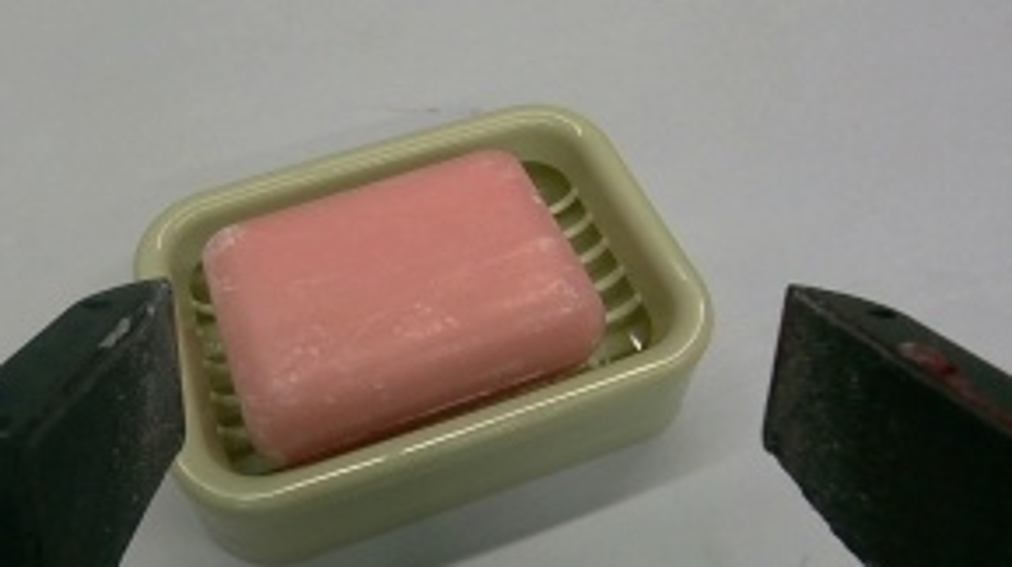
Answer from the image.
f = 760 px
Question: What does the pink soap at <407, 299> measure across?
Answer: around 5.2 cm

Question: What is the true length of the pink soap at <407, 299>, not its size in pixels?
Answer: around 7.5 cm

